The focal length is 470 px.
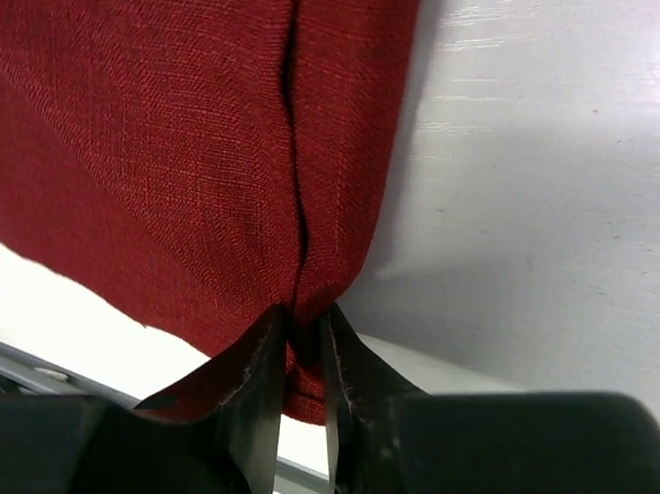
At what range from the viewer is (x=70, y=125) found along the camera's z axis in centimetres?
15.1

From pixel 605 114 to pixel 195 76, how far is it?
0.094m

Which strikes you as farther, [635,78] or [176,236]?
[176,236]

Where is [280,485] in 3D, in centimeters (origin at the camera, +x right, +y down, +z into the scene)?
(-2.6, 12.3, 23.8)

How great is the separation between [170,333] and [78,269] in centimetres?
5.8

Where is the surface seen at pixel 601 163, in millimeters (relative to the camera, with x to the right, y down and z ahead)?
(53, -16, 91)

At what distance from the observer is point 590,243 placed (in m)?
0.101

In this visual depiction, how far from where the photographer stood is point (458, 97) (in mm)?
97

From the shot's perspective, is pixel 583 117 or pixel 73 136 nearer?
pixel 583 117

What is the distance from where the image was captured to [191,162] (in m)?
0.137

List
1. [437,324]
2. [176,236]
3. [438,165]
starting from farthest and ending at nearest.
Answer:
[176,236], [437,324], [438,165]

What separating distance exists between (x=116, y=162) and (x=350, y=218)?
0.273ft

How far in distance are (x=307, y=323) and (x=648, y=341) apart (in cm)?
8.6

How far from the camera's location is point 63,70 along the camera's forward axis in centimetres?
14.0

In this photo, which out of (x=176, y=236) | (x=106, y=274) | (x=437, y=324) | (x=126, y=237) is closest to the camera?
(x=437, y=324)

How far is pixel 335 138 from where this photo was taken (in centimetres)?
10.9

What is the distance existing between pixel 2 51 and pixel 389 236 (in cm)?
13.7

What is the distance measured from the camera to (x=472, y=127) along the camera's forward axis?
0.325ft

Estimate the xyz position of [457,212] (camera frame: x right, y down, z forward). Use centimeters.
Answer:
(3.0, -0.8, 11.2)

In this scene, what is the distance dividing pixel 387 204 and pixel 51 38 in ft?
0.364

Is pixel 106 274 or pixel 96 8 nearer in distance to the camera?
pixel 96 8

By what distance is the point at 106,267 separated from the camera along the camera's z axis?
0.196 meters

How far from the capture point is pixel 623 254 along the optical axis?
0.099 meters
